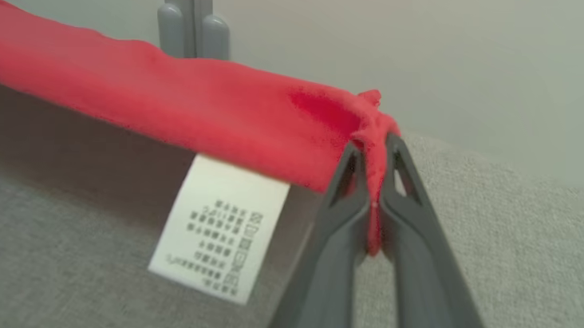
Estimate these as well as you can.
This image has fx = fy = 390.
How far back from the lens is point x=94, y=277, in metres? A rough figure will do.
It's 0.17 metres away.
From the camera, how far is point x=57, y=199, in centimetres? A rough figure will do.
Approximately 19 centimetres.
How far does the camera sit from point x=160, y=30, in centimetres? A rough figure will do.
Maybe 61 centimetres.
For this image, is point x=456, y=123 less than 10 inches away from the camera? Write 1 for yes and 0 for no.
0
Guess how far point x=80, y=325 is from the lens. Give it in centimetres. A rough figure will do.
Maybe 16 centimetres.
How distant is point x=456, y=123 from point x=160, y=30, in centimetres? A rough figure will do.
Estimated: 47 centimetres.
